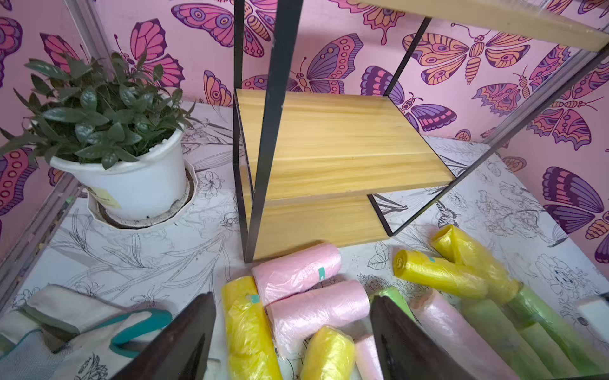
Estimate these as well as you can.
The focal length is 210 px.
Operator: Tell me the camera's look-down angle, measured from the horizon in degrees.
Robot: approximately 49°
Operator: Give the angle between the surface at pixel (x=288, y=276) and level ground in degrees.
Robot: approximately 14°
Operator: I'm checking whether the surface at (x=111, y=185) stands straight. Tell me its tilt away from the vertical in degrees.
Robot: approximately 7°
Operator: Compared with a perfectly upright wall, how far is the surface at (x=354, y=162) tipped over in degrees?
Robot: approximately 90°
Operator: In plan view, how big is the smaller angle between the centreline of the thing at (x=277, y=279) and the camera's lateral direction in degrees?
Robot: approximately 24°
